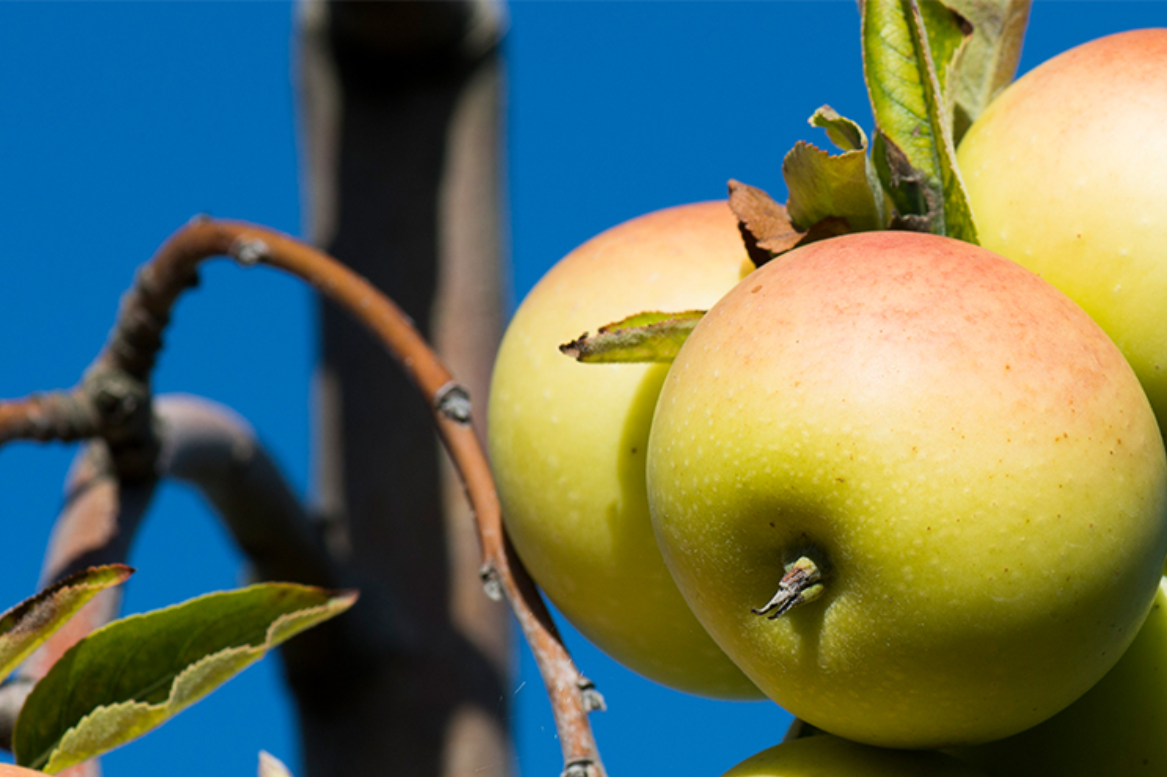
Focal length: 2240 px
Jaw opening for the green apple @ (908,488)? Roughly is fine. About 7 cm.
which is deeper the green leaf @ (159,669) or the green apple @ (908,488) The green leaf.
